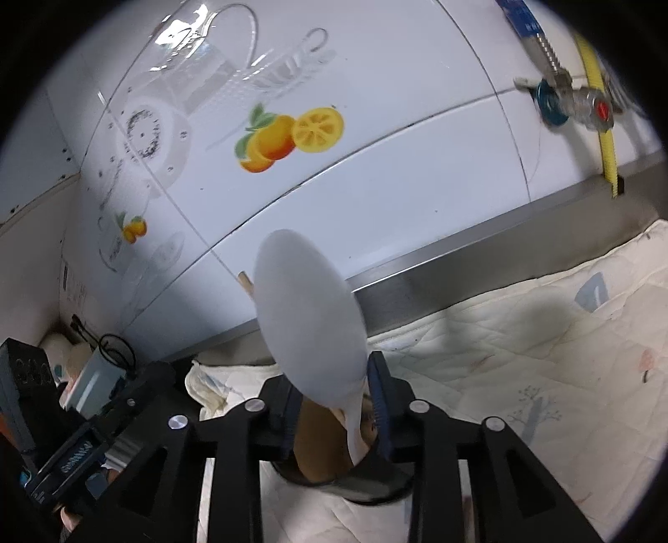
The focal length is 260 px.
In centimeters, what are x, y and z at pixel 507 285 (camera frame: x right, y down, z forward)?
(17.2, -0.3, 21.5)

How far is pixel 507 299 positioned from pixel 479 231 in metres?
0.07

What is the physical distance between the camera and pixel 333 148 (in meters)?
0.19

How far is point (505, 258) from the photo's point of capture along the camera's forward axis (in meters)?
0.20

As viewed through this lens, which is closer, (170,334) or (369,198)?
(369,198)

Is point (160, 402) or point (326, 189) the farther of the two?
point (160, 402)

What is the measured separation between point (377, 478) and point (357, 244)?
0.665 feet

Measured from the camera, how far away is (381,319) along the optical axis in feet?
0.87

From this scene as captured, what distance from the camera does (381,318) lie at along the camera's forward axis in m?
0.26

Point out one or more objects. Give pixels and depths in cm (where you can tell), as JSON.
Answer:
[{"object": "black box", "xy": [25, 376]}, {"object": "holder", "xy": [368, 480], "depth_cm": 13.0}, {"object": "white plastic rice spoon", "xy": [309, 330]}]

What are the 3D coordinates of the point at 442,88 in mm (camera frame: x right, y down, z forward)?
(85, -159, 144)

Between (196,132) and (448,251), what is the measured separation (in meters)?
0.26

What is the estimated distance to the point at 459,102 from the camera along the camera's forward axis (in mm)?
149

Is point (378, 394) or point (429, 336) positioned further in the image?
point (429, 336)

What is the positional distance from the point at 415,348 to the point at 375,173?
18.4 centimetres

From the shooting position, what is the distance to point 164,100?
160 mm

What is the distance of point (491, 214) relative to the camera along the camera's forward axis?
0.20 metres

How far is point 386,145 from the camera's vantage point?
0.18 m
